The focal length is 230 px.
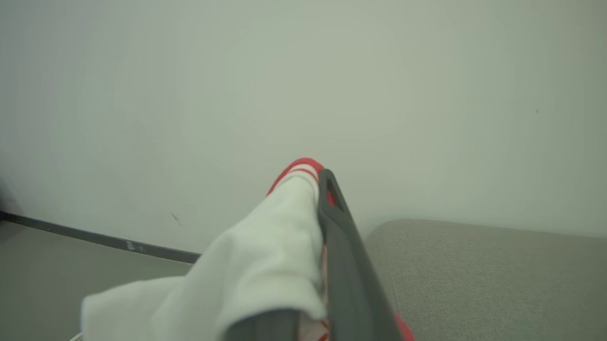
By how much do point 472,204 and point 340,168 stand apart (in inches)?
12.03

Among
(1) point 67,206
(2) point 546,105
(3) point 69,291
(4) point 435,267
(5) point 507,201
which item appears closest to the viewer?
(4) point 435,267

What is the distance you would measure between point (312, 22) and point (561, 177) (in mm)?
591

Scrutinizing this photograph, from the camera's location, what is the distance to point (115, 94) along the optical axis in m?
0.583

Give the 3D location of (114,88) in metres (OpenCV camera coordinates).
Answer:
(-0.478, -0.199, 0.578)

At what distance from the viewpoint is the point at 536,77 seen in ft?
1.319

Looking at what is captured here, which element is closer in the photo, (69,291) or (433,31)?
(433,31)

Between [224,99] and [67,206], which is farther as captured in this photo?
[67,206]

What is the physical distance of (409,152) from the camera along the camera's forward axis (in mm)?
503

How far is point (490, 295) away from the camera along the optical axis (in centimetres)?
31.0

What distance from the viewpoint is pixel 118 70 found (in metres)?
0.556

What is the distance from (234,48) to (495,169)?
1.961 feet

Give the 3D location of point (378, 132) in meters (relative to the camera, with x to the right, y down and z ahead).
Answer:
(0.158, -0.075, 0.498)

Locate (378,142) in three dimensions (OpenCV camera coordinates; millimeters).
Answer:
(160, -55, 507)

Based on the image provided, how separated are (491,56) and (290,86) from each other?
37.1 cm

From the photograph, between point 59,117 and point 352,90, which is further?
point 59,117

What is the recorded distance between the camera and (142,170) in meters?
0.664

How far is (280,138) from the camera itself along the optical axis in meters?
0.548

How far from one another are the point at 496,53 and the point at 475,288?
15.36 inches

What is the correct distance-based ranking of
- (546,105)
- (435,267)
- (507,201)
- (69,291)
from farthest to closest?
(69,291), (507,201), (546,105), (435,267)

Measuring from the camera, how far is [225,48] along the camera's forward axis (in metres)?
0.489

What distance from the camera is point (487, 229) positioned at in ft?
1.586

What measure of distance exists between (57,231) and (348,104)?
1.146 metres
